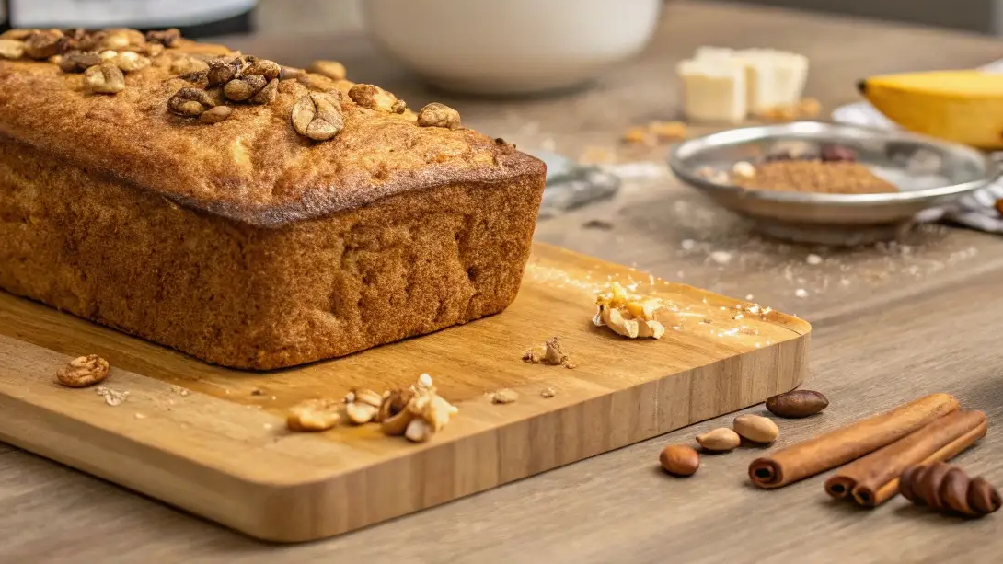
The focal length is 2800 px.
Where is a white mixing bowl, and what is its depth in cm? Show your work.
Position in the image: (511, 6)
Endpoints: (367, 6), (658, 6)
Size in the image = 658 − 367 = 291 px
Actual size ≈ 13.4 cm
Distance = focal length × actual size / size in the image = 2800 × 13.4 / 291 = 128.9 cm
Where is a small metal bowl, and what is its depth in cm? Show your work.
Position in the image: (836, 214)
Endpoints: (674, 173), (991, 180)
Size in the image = √((991 − 674)² + (180 − 173)²) = 317 px
Actual size ≈ 12.4 cm
Distance = focal length × actual size / size in the image = 2800 × 12.4 / 317 = 109.5 cm
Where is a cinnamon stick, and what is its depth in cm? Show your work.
Position in the image: (847, 442)
Endpoints: (752, 479), (955, 400)
Size in the image = √((955 − 752)² + (479 − 400)²) = 218 px
Actual size ≈ 6.6 cm
Distance = focal length × actual size / size in the image = 2800 × 6.6 / 218 = 84.8 cm
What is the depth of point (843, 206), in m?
1.035
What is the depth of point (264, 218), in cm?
88.8
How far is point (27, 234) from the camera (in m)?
0.966
